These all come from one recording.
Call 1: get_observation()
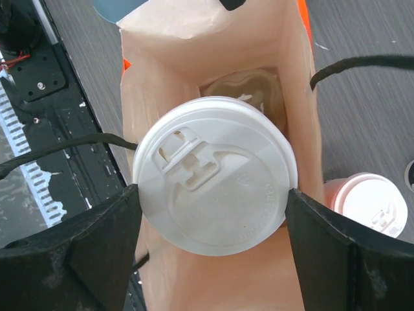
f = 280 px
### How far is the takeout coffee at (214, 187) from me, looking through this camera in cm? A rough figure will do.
14cm

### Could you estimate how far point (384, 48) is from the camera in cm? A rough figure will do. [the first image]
45cm

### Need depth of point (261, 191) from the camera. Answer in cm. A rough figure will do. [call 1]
14cm

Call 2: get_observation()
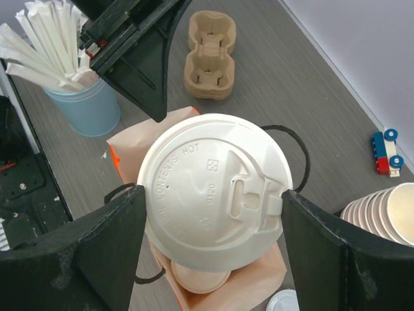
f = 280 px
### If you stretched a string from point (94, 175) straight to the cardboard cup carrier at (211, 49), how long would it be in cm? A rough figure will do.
36cm

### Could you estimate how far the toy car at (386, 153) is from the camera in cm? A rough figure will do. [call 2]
61cm

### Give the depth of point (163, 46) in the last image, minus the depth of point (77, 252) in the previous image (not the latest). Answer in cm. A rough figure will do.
16cm

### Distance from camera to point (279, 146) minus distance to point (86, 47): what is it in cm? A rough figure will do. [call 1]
-31cm

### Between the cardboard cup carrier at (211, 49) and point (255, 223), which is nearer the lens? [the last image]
Point (255, 223)

